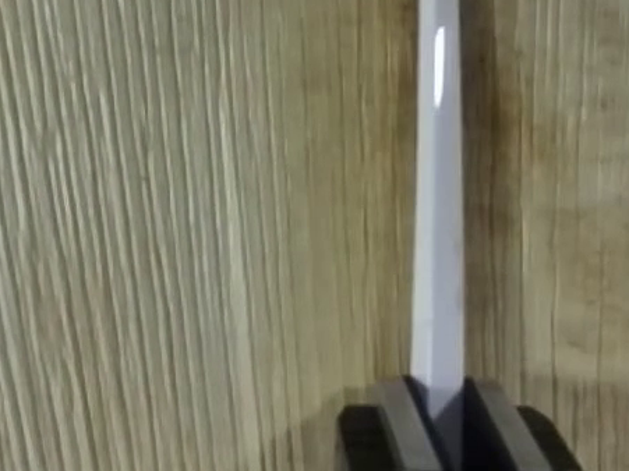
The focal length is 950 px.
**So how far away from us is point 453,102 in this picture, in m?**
~0.167 m

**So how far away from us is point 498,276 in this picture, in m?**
~0.170 m

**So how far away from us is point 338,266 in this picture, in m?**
~0.169 m

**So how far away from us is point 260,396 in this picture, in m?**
~0.168 m

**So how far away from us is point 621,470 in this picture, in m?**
~0.170 m

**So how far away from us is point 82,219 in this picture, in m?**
~0.168 m

